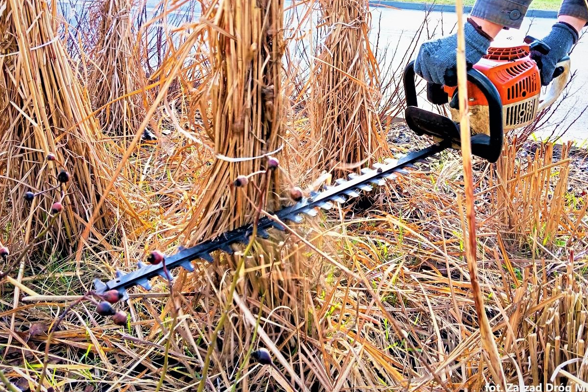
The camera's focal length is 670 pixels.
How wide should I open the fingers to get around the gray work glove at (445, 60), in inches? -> 3.5 in.
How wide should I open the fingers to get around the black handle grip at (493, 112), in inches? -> 8.6 in.
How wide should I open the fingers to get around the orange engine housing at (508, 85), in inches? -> 6.5 in.
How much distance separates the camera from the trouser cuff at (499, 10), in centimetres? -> 117.7 cm.
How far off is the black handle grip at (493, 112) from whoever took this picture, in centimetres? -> 122.5 cm.
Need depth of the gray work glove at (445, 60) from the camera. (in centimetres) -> 118.9 cm.
